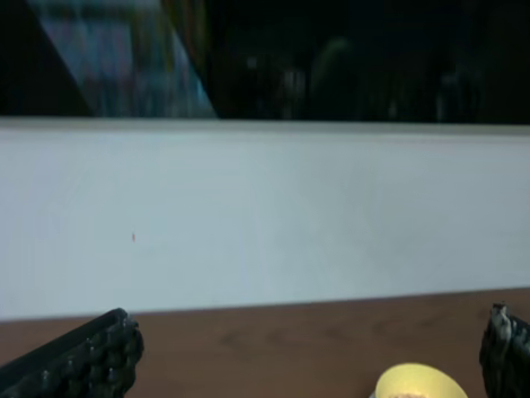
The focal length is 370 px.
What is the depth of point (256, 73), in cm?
64.2
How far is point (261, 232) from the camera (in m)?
0.729
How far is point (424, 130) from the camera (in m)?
0.713
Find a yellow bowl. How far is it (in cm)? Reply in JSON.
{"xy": [407, 378], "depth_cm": 51.4}
